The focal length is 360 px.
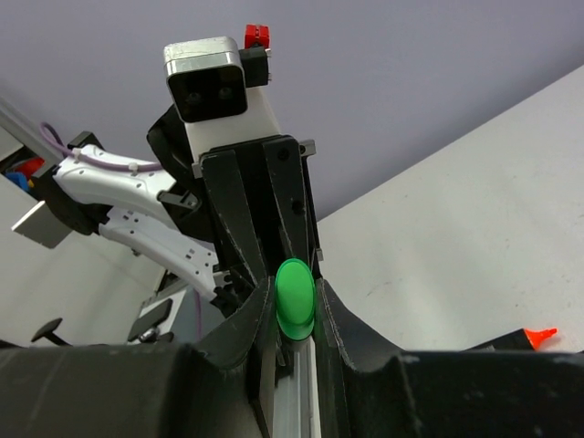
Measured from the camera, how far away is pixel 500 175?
0.560 metres

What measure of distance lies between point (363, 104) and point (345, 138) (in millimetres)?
76

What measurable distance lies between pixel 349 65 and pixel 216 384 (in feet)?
2.259

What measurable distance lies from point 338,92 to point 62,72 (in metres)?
0.509

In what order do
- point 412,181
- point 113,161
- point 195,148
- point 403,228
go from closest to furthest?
point 195,148 < point 113,161 < point 403,228 < point 412,181

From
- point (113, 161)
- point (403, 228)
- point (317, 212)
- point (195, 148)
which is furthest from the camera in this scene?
point (317, 212)

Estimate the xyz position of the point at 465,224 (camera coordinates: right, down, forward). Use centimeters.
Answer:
(25.0, 0.0, 53.7)

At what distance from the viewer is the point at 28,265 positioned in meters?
2.213

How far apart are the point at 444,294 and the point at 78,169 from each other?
485 millimetres

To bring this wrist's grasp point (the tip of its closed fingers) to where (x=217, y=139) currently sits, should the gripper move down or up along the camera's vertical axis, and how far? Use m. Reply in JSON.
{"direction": "up", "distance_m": 0.071}

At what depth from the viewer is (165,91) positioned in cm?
66.1

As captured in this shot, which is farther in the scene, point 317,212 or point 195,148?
point 317,212

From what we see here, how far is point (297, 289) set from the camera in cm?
13.0

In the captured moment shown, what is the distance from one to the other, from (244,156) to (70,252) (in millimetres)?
2719

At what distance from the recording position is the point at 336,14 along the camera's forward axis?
23.71 inches

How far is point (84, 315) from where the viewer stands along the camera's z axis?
2379 millimetres

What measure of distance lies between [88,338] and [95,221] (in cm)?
229.3

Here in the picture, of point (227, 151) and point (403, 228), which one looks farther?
point (403, 228)

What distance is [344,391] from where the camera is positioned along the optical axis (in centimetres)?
4.7

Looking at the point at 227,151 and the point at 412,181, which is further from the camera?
the point at 412,181

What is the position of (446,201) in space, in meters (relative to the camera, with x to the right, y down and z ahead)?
(0.246, -0.039, 0.596)

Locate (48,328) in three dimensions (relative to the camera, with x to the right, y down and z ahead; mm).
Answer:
(-1244, 513, 1761)

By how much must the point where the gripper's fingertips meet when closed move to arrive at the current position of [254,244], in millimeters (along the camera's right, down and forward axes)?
(-24, -7, 50)

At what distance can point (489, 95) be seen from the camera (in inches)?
26.90

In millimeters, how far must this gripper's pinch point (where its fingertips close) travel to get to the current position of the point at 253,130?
111

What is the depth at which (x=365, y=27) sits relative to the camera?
2.018 ft

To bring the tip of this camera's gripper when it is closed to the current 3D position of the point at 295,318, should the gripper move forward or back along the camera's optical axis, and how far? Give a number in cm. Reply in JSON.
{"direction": "back", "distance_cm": 2.4}
